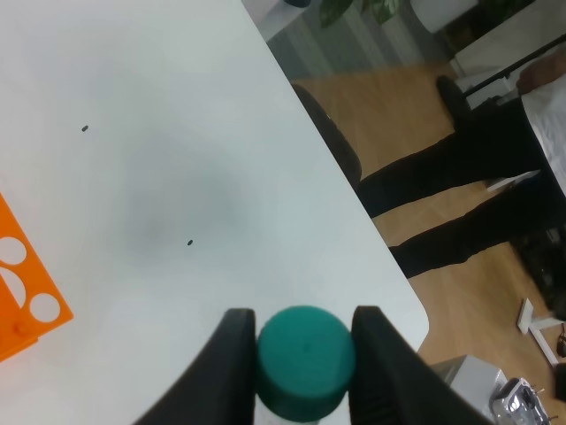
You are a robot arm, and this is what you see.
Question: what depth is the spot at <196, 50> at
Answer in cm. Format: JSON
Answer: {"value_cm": 59.2}

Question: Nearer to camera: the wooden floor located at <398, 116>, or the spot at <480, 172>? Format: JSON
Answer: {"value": "spot at <480, 172>"}

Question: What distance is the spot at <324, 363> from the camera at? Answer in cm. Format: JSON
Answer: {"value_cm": 10.5}

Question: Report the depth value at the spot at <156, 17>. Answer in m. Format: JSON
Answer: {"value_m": 0.566}

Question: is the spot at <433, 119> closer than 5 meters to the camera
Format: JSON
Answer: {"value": true}

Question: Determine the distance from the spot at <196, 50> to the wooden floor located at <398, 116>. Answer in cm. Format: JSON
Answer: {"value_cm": 242.9}

